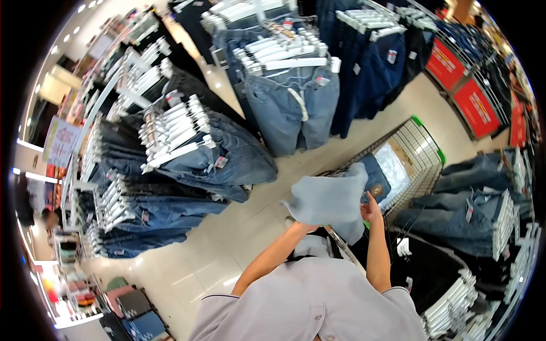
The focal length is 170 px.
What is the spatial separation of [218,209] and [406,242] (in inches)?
57.67

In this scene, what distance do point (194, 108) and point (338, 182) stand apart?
51.1 centimetres

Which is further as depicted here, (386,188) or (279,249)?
(386,188)

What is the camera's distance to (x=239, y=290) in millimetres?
367

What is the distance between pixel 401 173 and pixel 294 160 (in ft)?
3.070

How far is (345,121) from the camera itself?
1304 mm

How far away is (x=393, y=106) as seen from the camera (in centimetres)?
144.9

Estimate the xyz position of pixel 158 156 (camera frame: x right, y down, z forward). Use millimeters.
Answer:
(-431, -89, 492)

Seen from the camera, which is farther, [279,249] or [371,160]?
[371,160]

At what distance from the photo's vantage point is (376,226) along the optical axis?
0.534 metres

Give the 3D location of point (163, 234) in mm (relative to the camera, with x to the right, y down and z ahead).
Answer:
(-1020, 454, 1200)

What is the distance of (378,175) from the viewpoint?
940 mm

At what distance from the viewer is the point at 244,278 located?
39.3cm

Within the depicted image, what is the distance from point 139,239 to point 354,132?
6.819 feet

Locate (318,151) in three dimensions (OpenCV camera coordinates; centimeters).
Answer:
(34.0, -27.4, 154.1)

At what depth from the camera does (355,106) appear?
112.9 cm

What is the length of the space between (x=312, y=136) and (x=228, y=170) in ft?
2.396

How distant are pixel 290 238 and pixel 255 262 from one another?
117 mm

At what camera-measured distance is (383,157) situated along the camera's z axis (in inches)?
40.79

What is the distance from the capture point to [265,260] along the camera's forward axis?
0.399m
